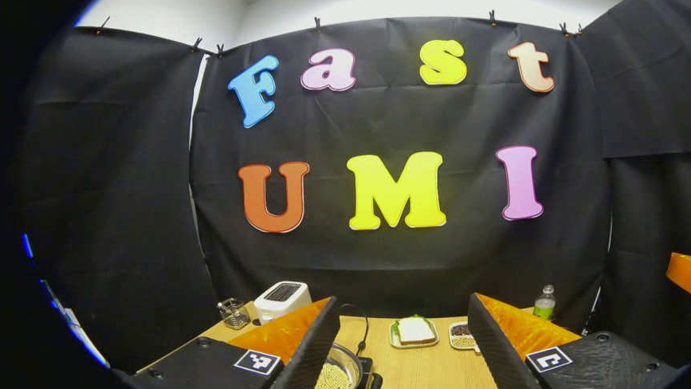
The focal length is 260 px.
(1) Please tell me the depth of the point at column 300, row 70 as seen from the camera. (in cm) Roughly is fine. Leave out the unit.
Solution: 97
(2) I want to know how far the point at column 571, row 296 is from the camera. (in cm) Roughly is fine. Leave out the unit.
Solution: 63
(3) I'd like the distance from the camera to the point at column 413, row 28. (in cm) Roughly is fine. Leave out the unit.
Solution: 86
